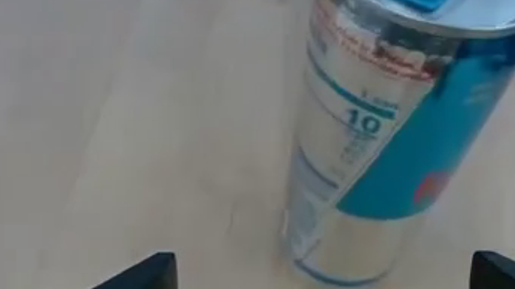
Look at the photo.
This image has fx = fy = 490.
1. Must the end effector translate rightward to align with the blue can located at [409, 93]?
yes
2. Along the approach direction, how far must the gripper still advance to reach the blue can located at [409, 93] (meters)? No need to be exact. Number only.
0.02
